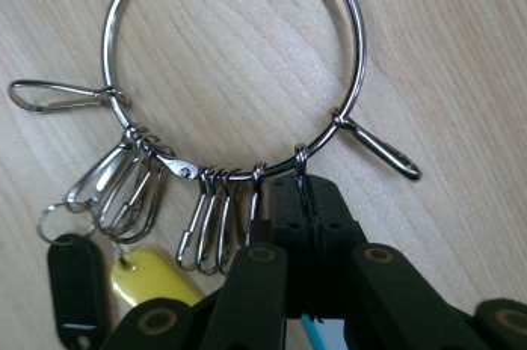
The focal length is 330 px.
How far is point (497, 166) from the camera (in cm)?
11.7
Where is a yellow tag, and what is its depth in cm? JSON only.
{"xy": [150, 275], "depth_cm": 11.9}
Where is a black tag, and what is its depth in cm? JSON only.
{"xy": [76, 290], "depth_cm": 11.8}
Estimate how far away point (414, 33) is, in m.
0.112
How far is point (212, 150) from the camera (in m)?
0.117
